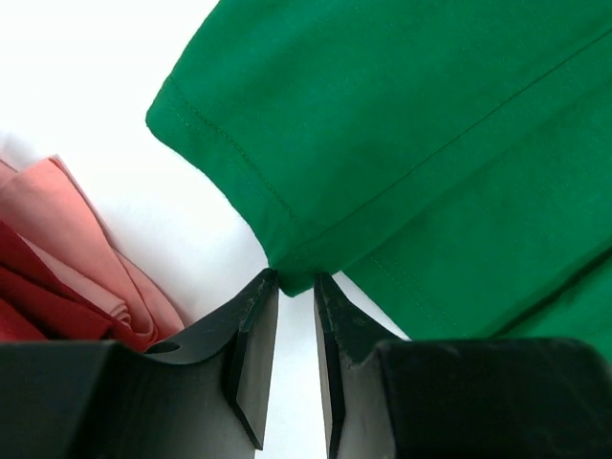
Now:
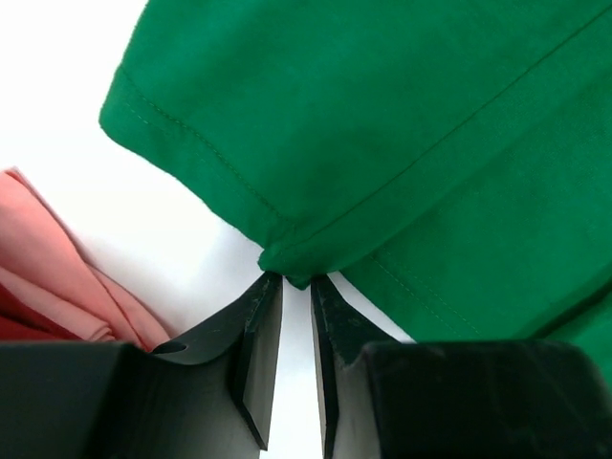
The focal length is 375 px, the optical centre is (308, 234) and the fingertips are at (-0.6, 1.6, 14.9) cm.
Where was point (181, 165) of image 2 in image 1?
[211, 163]
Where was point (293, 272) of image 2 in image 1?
[297, 269]
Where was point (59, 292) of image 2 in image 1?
[83, 270]
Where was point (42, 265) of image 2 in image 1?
[70, 245]
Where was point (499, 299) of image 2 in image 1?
[473, 297]
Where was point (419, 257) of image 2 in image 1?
[406, 257]
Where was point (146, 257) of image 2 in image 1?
[166, 244]
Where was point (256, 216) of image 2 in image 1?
[269, 214]
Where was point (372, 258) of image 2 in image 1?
[369, 255]
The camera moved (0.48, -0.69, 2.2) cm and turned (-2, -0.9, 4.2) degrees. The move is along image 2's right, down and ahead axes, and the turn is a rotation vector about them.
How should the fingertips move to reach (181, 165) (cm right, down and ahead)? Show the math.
Match in image 1: (211, 163)
Lens distortion: small
Corrected for the turn = (211, 163) rotated by (2, 0.9, -4.2) degrees = (211, 157)
Parallax in x = 211 - 181 = 30 px
Pixels from centre = 211 - 308 = -97 px
Depth = (focal length * move right - pixels from centre * move ahead) / parallax = (375 * 0.48 - (-97) * 2.2) / 30 = (180 - (-213.4)) / 30 = 393.4 / 30 = 13.1 cm
Right of the camera = (x - centre x) * depth / focal length = (181 - 308) * 13.1 / 375 = -4.4 cm
Down from the camera = (y - centre y) * depth / focal length = (165 - 234) * 13.1 / 375 = -2.4 cm
Offset = (right, down, depth) - fingertips = (-4.4, -2.4, 13.1) - (-0.6, 1.6, 14.9) = (-3.8, -4.0, -1.8) cm
Between the fingers? no
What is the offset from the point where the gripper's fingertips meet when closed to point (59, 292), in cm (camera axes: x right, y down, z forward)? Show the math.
Match in image 1: (83, 270)
Lens distortion: small
Corrected for the turn = (83, 270) rotated by (2, 0.9, -4.2) degrees = (94, 273)
Parallax in x = 94 - 59 = 35 px
Pixels from centre = 94 - 308 = -214 px
Depth = (focal length * move right - pixels from centre * move ahead) / parallax = (375 * 0.48 - (-214) * 2.2) / 35 = (180 - (-470.8)) / 35 = 650.8 / 35 = 18.6 cm
Right of the camera: about -12.5 cm
Down from the camera: about 2.9 cm
Offset = (right, down, depth) - fingertips = (-12.5, 2.9, 18.6) - (-0.6, 1.6, 14.9) = (-11.9, 1.3, 3.7) cm
Between the fingers? no
